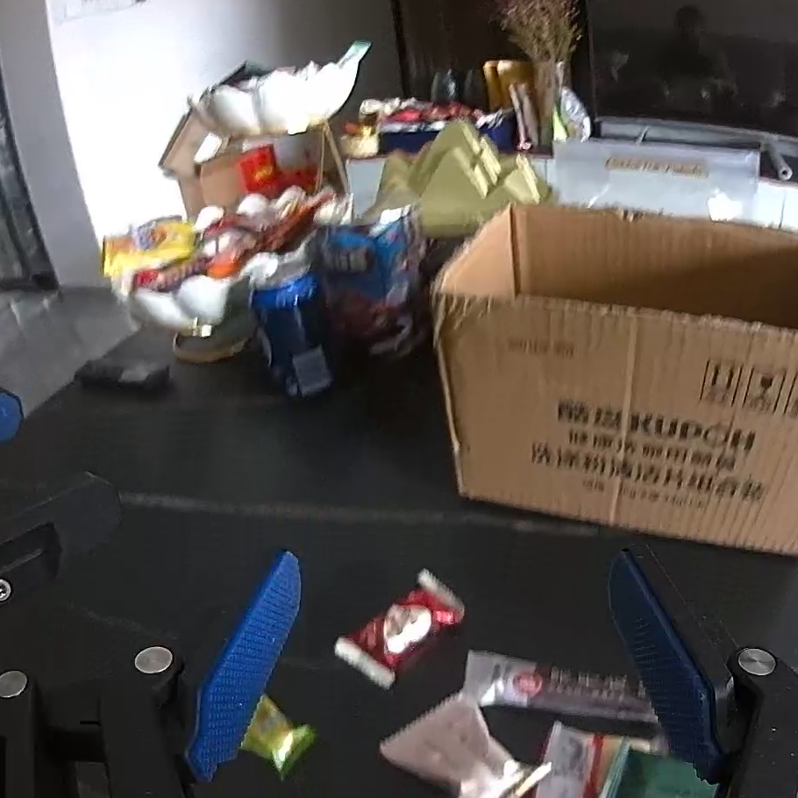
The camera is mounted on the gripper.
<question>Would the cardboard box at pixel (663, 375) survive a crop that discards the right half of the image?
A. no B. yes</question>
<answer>A</answer>
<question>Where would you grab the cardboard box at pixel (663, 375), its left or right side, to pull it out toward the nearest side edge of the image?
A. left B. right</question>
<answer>B</answer>
